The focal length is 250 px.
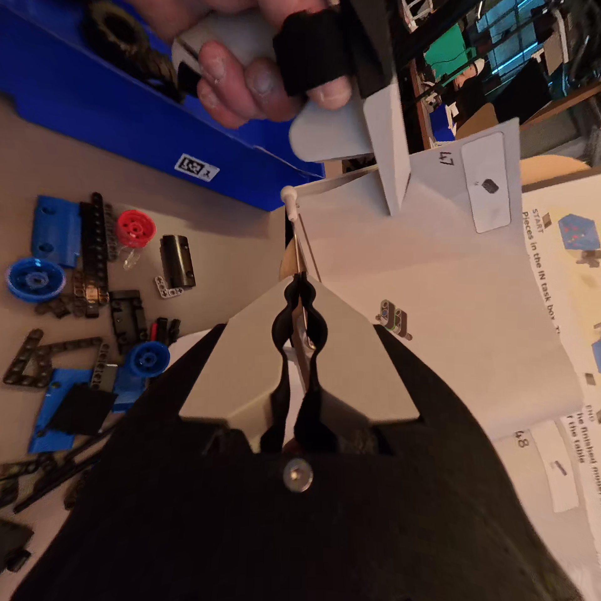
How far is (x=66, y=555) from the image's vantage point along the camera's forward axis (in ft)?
0.14

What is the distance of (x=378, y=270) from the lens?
6.07 inches

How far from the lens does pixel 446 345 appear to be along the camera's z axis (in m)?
0.15

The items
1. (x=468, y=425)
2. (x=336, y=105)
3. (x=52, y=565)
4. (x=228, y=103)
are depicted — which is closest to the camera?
(x=52, y=565)

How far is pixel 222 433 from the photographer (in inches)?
2.37

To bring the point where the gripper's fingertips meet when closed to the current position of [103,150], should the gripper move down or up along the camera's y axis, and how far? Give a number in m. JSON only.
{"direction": "up", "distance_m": 0.132}

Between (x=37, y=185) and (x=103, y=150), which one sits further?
(x=103, y=150)

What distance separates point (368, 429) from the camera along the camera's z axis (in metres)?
0.06

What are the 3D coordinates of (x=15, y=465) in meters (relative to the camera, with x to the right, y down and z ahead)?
(-0.192, 0.112, 0.170)

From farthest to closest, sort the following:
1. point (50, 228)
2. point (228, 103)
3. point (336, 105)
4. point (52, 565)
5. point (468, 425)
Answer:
point (50, 228) > point (228, 103) > point (336, 105) > point (468, 425) > point (52, 565)

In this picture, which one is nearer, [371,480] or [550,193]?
[371,480]

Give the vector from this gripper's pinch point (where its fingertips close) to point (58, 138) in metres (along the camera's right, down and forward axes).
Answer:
(-0.215, -0.129, 0.071)

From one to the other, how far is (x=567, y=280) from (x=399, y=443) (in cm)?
19.1

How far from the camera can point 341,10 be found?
10.2 centimetres

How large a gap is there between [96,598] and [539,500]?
0.760 ft

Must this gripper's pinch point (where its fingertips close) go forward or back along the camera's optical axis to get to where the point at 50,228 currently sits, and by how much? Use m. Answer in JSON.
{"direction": "forward", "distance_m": 0.048}

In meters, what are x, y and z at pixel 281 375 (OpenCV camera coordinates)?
(-0.005, 0.022, 0.074)

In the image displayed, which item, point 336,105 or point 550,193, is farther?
point 550,193

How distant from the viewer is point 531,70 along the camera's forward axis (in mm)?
1278

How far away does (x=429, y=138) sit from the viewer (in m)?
1.63

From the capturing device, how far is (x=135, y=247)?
0.25 meters

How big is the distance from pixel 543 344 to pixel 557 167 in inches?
4.79

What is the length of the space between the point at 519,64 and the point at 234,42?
7703mm

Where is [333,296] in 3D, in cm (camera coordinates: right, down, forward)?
(1.5, -0.2, 11.1)

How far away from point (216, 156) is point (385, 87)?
0.666ft

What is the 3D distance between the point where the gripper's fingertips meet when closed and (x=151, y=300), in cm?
18.0

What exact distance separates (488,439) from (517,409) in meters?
0.12
